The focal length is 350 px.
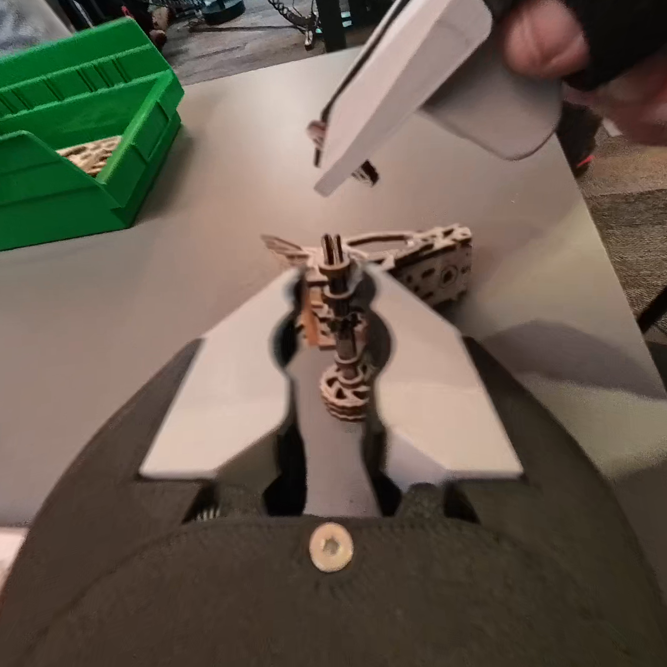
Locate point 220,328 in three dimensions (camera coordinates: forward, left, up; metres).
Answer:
(0.097, 0.031, 0.002)

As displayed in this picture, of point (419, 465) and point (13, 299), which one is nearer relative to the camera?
point (419, 465)

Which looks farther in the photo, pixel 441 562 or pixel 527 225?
pixel 527 225

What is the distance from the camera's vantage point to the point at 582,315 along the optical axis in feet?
0.608

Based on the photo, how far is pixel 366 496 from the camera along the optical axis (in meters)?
0.169

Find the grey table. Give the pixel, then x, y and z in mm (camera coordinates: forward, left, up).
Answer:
(106, 338), at (258, 166, -2)

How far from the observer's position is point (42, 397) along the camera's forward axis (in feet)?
0.804

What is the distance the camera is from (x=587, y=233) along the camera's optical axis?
208mm

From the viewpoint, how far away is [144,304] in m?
0.267

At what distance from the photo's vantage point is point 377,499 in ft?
0.549

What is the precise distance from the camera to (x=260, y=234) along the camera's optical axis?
276 mm

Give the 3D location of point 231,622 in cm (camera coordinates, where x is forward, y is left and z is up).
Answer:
(4.6, 1.2, -3.5)

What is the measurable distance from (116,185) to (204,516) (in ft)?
1.031

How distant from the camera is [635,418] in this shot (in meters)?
0.158

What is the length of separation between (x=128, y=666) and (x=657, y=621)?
0.214 ft

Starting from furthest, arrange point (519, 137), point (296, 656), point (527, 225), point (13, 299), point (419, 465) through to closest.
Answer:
point (13, 299)
point (527, 225)
point (519, 137)
point (419, 465)
point (296, 656)

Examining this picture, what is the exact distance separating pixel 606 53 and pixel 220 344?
0.121m

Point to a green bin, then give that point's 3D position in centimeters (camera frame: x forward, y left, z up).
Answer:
(34, 157), at (24.5, 21.8, 12.9)

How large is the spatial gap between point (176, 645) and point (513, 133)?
138 millimetres

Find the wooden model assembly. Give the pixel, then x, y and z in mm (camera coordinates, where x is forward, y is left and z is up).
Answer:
(338, 320), at (141, -2, 6)
